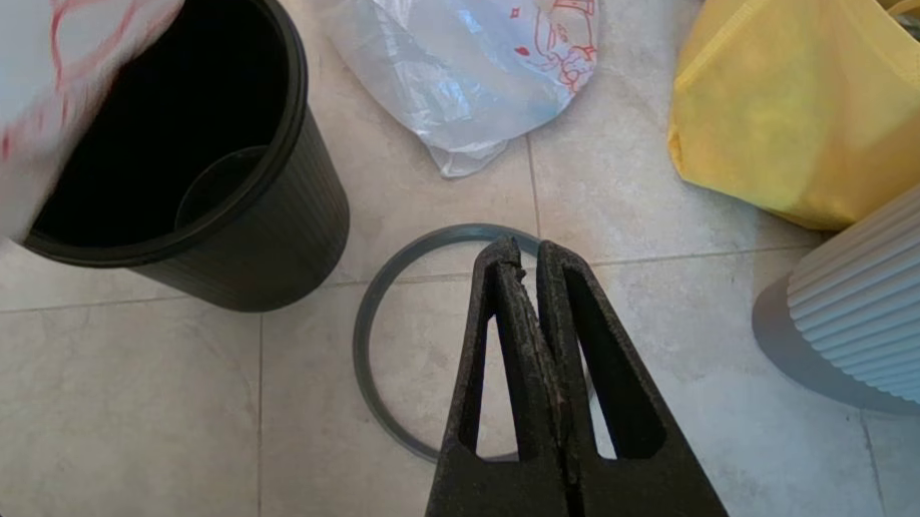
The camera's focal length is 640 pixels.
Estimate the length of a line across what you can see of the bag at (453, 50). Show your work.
Actual span ≈ 26.8 cm
Edges: (337, 50), (596, 50)
Apparent span = 596 − 337 = 259 px
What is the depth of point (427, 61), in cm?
61.1
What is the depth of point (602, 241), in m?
0.668
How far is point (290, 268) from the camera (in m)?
0.572
